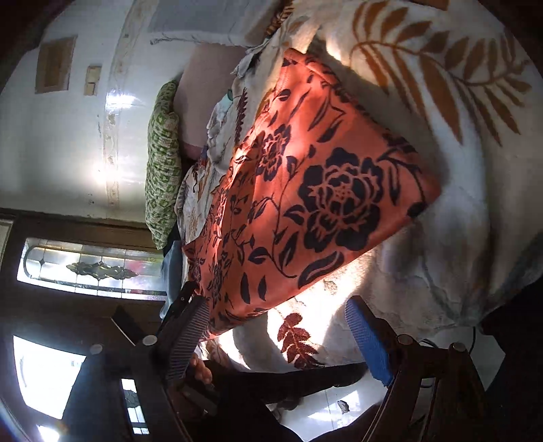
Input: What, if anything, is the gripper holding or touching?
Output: A piece of patterned fabric
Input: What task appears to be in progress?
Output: Handling or folding fabric on a bed
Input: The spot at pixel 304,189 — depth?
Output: It's 151 millimetres away.
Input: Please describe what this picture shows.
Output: The picture shows a tilted view of a room in which an orange cloth with a dark floral pattern lies on pale, leaf-patterned bedding, with dark gripper jaws at the lower edge, a green patterned pillow or cushion beyond the cloth, and bright windows to the left.
